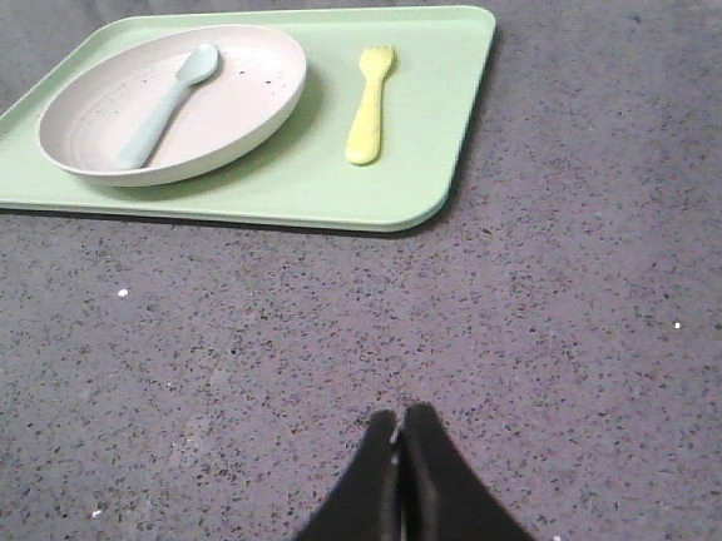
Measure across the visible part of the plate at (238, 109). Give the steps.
True size ≈ 19.0 cm
Edge pixels: (42, 149), (306, 67)
Size in the image = sqrt((306 - 42)^2 + (149 - 67)^2) = 276 px
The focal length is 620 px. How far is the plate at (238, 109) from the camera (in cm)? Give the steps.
Depth = focal length * true size / size in the image = 620 * 19.0 / 276 = 42.7 cm
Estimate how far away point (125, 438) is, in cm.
28.8
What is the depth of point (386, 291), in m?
0.328
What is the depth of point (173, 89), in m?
0.482
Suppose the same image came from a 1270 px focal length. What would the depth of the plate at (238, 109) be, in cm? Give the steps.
Depth = focal length * true size / size in the image = 1270 * 19.0 / 276 = 87.4 cm
